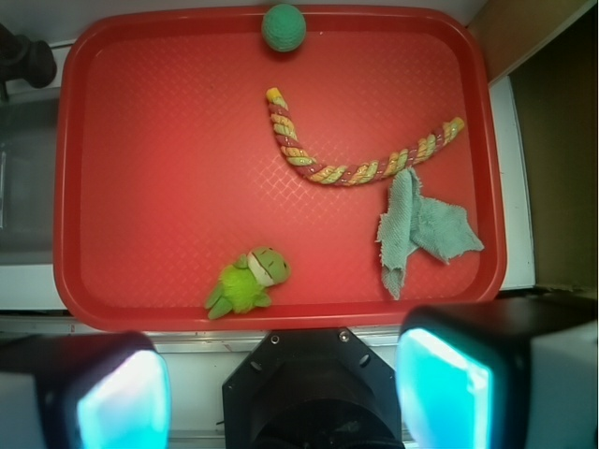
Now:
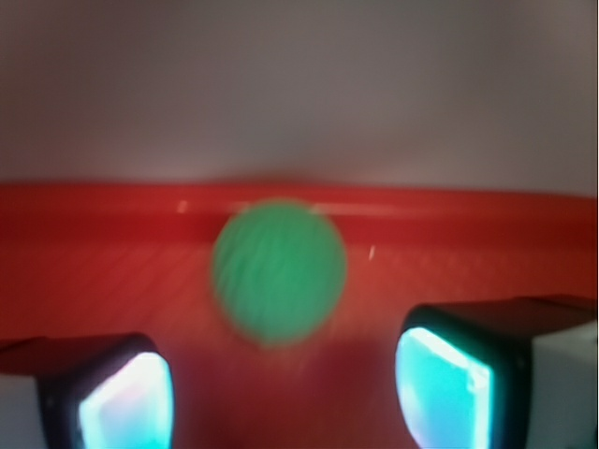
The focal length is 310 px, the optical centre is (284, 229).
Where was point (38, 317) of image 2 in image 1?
[189, 59]
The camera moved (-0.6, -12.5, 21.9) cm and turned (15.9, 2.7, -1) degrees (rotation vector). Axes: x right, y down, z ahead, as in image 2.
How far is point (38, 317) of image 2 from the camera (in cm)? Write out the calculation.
In image 1: (189, 59)
Lens distortion: too large to triangulate
Estimated depth ≈ 12.6 cm
